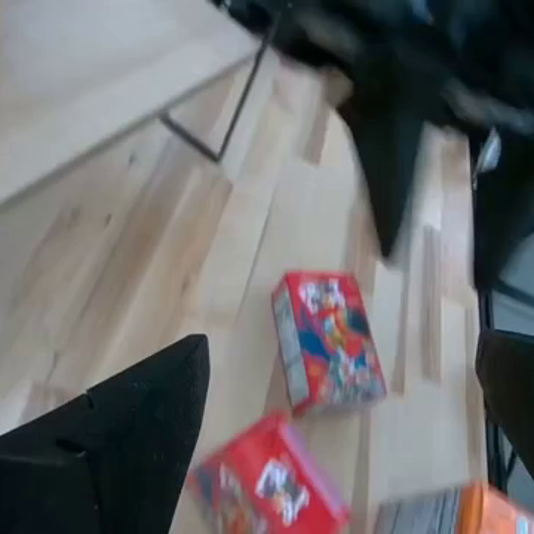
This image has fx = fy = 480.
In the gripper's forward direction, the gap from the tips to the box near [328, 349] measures 10.5in.
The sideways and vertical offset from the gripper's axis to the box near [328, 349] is 0.6in to the right and 5.8in down.
